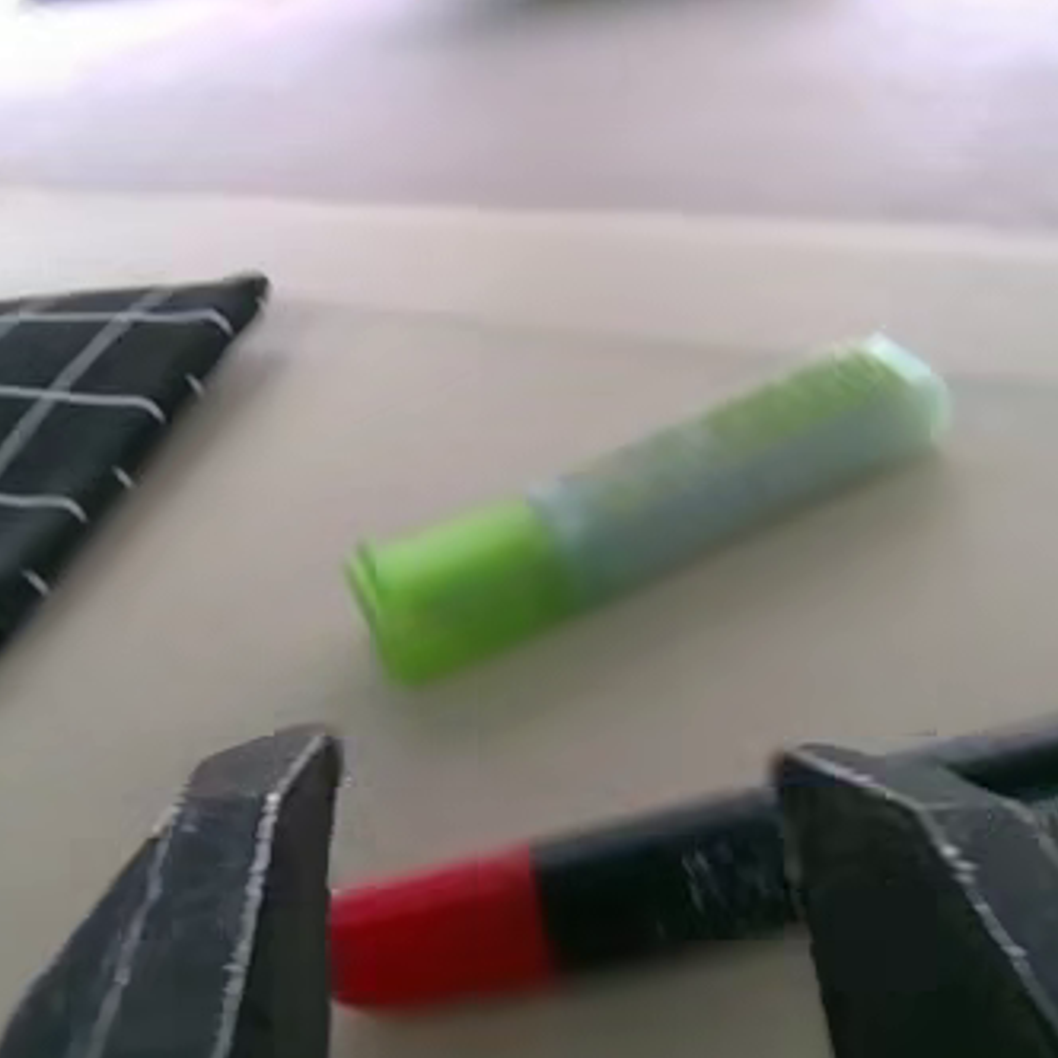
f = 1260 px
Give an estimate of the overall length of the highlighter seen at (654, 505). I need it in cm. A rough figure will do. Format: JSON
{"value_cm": 11}

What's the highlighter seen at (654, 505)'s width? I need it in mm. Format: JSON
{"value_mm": 23}

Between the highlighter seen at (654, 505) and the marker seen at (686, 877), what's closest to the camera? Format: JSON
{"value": "marker"}

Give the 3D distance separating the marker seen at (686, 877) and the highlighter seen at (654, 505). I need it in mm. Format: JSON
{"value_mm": 71}

